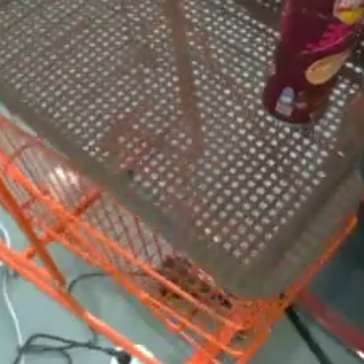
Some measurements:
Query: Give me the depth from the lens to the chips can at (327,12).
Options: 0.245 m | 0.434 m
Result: 0.434 m
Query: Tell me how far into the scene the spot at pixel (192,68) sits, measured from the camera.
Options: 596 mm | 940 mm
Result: 596 mm
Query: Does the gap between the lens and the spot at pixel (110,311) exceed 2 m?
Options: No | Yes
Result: No
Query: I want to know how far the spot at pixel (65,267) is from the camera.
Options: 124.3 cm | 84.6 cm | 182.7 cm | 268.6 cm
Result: 124.3 cm
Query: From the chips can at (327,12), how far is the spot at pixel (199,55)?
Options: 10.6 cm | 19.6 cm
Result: 19.6 cm
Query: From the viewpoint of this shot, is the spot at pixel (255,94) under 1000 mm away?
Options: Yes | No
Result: Yes
